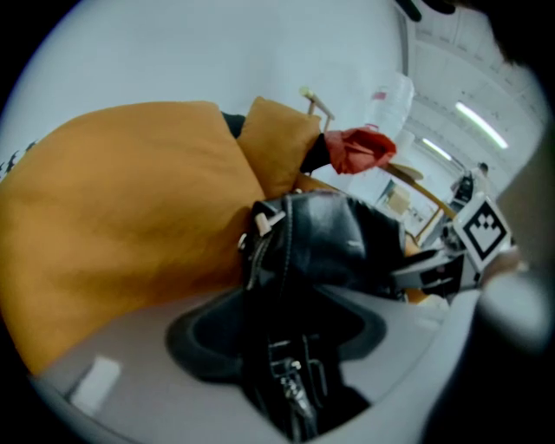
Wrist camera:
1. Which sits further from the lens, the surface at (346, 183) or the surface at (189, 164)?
the surface at (346, 183)
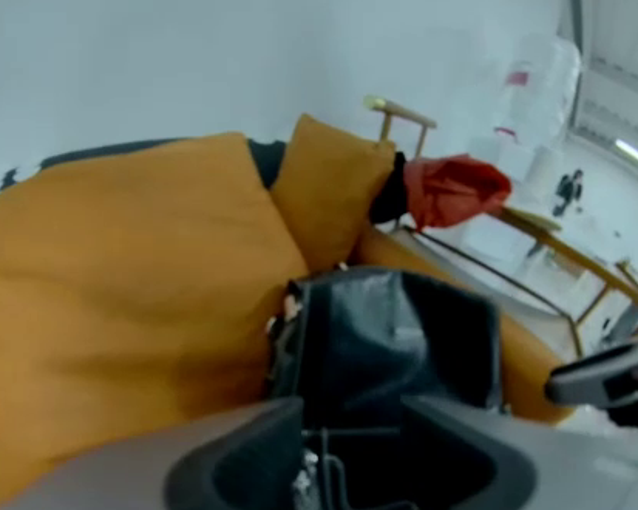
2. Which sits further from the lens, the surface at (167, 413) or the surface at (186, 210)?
the surface at (186, 210)
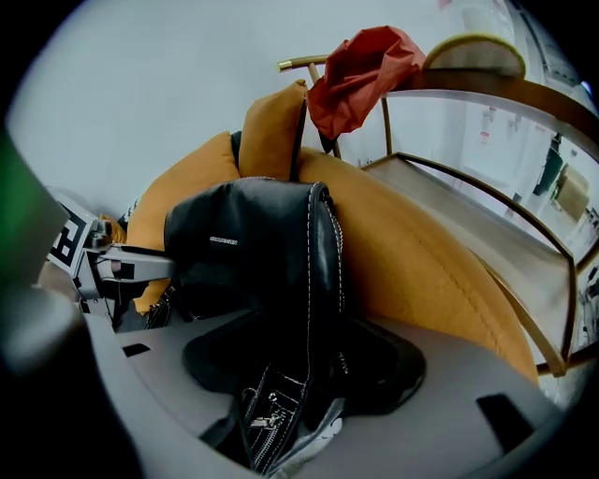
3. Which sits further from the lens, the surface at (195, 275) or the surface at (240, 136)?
the surface at (240, 136)
